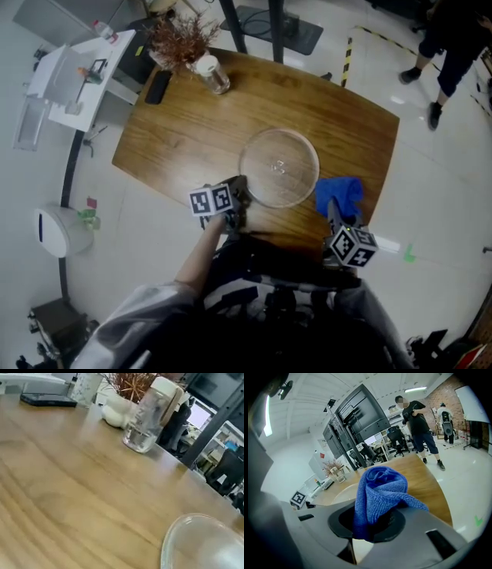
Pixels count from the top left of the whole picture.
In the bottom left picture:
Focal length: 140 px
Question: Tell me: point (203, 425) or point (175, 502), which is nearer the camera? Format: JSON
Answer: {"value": "point (175, 502)"}

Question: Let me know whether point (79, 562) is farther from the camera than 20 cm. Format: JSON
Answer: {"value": false}

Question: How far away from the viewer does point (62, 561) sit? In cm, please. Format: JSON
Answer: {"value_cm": 9.3}

